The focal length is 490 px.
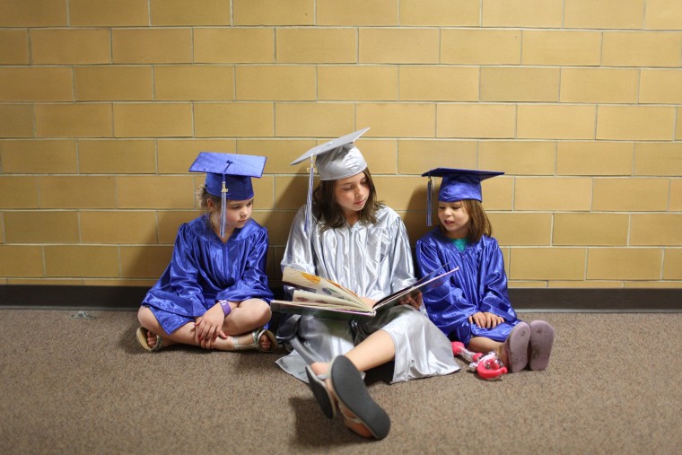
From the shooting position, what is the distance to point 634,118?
8.00 feet

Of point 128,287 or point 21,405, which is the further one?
point 128,287

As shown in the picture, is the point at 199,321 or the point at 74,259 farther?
the point at 74,259

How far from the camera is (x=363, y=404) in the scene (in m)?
1.41

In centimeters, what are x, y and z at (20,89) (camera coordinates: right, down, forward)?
(-162, -70, 245)

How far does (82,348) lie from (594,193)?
255cm

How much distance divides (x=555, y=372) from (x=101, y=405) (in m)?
1.64

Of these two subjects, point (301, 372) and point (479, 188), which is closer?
point (301, 372)

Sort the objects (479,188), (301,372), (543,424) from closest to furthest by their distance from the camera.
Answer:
(543,424) < (301,372) < (479,188)

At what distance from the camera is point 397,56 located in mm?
2373

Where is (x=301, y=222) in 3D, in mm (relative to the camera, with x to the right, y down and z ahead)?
(-178, -25, 2221)

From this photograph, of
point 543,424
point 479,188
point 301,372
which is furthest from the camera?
point 479,188

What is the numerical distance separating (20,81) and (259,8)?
4.16 ft

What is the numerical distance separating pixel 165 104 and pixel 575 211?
7.07ft

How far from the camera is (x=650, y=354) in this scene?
6.64 feet

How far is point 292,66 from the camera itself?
2.39m

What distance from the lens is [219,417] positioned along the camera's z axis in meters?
1.56

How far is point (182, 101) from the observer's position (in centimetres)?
242

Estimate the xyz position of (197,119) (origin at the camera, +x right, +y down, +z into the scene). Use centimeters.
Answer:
(-72, -54, 243)

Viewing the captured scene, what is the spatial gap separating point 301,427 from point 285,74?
1643mm

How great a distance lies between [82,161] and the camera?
2486 mm

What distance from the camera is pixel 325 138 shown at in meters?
2.43

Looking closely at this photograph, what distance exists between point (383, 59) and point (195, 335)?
155 cm
